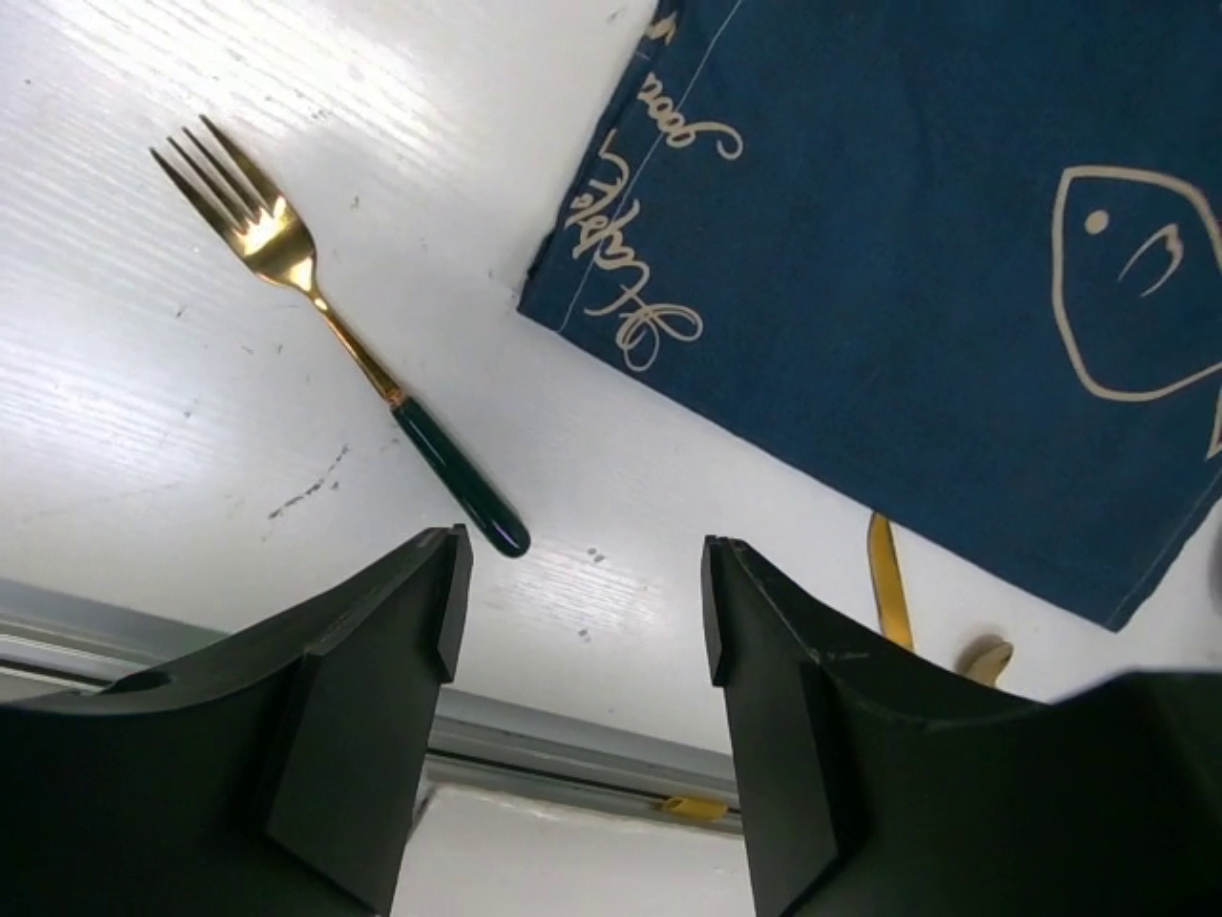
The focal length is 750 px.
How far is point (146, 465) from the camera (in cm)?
26.1
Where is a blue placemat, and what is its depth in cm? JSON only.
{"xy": [902, 237], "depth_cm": 32.6}
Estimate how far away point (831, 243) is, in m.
0.316
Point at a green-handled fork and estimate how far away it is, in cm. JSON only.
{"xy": [243, 205], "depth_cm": 24.2}
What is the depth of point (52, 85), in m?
0.216
